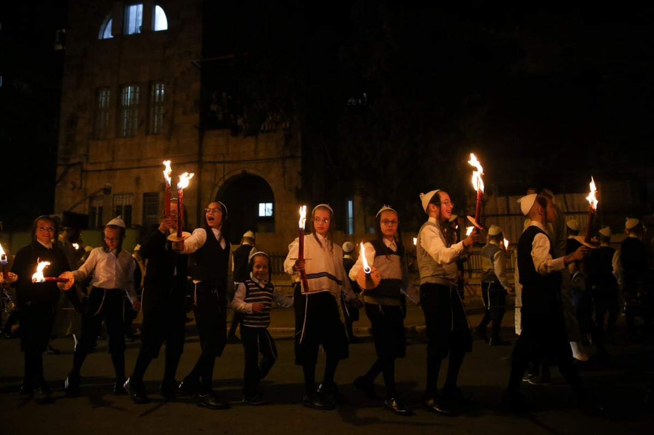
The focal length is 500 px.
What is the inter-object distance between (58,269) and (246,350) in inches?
96.5

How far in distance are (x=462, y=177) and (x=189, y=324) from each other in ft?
34.5

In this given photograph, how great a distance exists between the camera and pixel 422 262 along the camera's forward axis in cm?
511

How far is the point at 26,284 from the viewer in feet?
18.4

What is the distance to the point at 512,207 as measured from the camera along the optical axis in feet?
62.3

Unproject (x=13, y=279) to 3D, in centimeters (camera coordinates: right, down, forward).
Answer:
(-338, 66, 544)

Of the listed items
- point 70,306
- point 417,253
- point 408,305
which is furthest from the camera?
point 408,305

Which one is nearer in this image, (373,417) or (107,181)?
(373,417)

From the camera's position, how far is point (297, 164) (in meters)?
21.9

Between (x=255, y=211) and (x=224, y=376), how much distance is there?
1915 centimetres

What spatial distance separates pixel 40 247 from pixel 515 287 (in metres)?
6.36

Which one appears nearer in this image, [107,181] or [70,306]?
[70,306]

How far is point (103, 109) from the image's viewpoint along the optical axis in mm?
24391

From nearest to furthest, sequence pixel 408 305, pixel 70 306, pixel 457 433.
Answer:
pixel 457 433 < pixel 70 306 < pixel 408 305

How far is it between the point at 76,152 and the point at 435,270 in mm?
23807

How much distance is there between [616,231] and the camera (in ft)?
62.7

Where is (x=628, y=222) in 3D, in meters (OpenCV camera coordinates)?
(5.55, 0.10, 9.27)

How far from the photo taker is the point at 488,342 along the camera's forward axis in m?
9.24

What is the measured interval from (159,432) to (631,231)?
28.8ft

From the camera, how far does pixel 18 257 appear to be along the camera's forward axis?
569 cm

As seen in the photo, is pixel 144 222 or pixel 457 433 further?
pixel 144 222

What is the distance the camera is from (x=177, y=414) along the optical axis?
4.93m

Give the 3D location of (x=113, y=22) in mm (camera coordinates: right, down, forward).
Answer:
(-10300, -9421, 24281)
